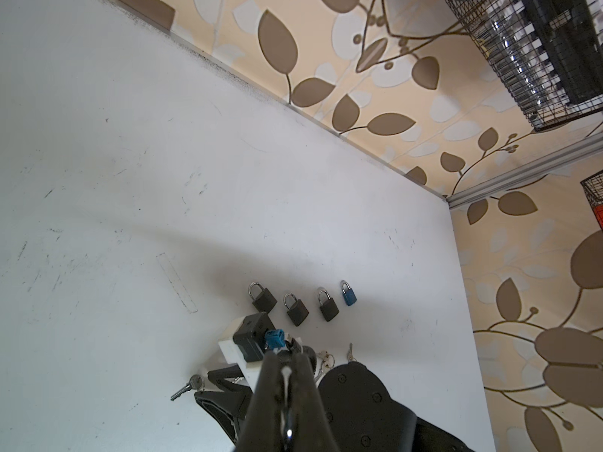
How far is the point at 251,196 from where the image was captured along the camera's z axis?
45.7 cm

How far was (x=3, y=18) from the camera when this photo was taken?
1.048 ft

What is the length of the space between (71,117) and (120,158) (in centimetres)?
7.7

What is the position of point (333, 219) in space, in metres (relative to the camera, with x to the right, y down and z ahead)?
(0.067, -0.013, 0.558)

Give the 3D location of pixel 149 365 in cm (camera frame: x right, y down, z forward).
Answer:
(-18.7, 16.0, 29.8)

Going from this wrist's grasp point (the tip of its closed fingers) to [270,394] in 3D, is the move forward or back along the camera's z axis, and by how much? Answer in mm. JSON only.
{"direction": "back", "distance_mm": 22}

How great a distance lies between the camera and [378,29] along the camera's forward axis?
47.7cm

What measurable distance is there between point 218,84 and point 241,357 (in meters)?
0.47

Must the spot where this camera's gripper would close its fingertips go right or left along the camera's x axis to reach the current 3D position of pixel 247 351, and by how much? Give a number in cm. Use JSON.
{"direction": "left", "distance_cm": 4.4}

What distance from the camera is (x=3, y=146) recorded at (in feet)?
0.92

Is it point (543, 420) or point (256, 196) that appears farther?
point (543, 420)

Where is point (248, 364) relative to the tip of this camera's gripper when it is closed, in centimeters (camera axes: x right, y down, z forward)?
(-4.4, 6.8, 13.6)

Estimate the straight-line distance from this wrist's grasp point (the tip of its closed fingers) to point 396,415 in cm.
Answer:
13.3

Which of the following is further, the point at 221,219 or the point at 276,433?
the point at 221,219

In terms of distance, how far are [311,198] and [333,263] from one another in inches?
5.34

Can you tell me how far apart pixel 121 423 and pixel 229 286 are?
18.7 cm

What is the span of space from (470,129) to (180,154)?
697mm

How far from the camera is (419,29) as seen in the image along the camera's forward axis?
476mm

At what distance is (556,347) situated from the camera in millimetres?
647

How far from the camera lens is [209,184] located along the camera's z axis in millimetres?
415

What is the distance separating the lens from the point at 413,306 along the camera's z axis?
620 mm

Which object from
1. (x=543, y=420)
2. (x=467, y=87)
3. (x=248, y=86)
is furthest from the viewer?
(x=543, y=420)

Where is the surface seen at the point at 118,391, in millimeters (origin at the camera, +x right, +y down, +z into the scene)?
(-209, 177, 275)

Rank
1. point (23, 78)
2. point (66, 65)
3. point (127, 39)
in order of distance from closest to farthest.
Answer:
1. point (23, 78)
2. point (66, 65)
3. point (127, 39)

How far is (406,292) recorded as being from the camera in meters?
0.62

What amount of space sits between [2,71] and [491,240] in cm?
113.0

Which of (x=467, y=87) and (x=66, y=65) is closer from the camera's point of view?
(x=66, y=65)
